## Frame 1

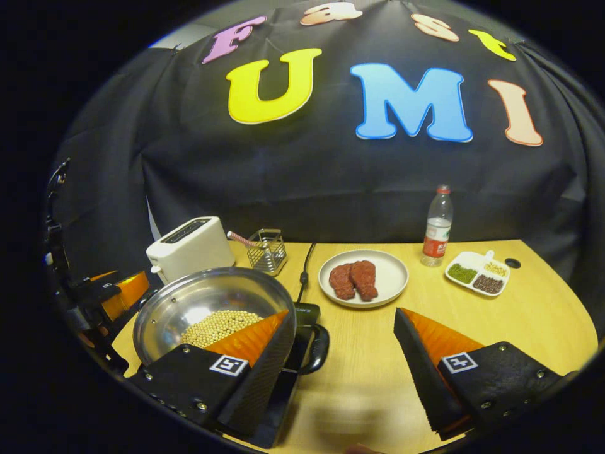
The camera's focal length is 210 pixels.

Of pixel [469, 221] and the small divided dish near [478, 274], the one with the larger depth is pixel [469, 221].
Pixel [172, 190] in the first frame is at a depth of 70.6 cm.
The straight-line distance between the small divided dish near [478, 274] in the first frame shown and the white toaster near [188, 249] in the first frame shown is 66.9 cm.
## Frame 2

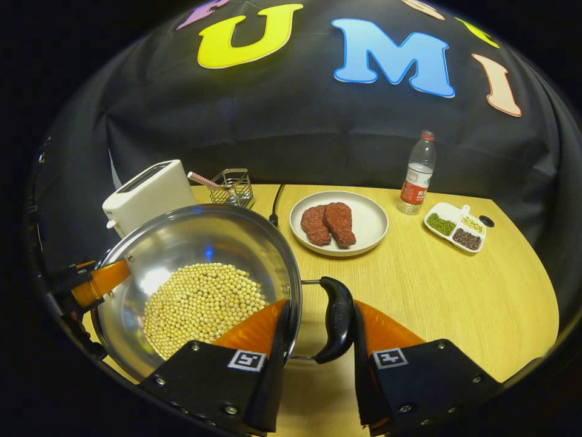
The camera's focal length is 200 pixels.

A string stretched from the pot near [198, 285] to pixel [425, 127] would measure 63.2 cm.
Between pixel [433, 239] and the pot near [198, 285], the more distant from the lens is pixel [433, 239].
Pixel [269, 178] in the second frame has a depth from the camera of 59.4 cm.
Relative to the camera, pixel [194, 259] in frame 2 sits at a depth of 23.9 cm.
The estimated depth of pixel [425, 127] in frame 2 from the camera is 38.2 cm.
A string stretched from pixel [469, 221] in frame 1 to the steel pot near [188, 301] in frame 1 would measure 74.4 cm.
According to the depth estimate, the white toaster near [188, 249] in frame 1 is 39.7 cm from the camera.
